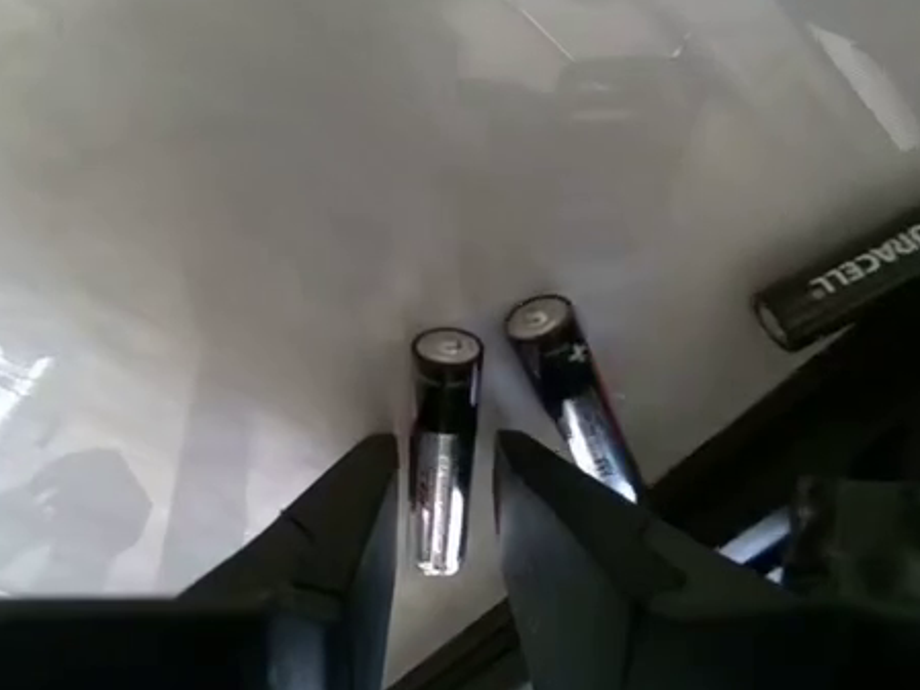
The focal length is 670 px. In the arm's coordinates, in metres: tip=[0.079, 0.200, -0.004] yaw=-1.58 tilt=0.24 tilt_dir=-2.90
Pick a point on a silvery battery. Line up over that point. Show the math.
Silvery battery: at (437, 469)
Going straight down, the gripper lands at: (452, 458)
Offset right in the image ≈ -0.003 m
Offset up in the image ≈ -0.001 m
Image right, in the arm's axes = (cos(yaw), sin(yaw)) = (cos(-1.58), sin(-1.58)) = (-0.009, -1.000)
Image up, in the arm's axes = (-sin(yaw), cos(yaw)) = (1.000, -0.009)
Move = offset right × image right + offset up × image up = -0.003 × (-0.009, -1.000) + (-0.001) × (1.000, -0.009) = (-0.001, 0.003) m
Goal = tip + move = (0.079, 0.200) + (-0.001, 0.003) = (0.078, 0.203) m
Length of the move = √((-0.001)² + 0.003²) = 0.003 m
Lined up to begin with (within 0.02 m)? 0.003 < 0.02, so yes
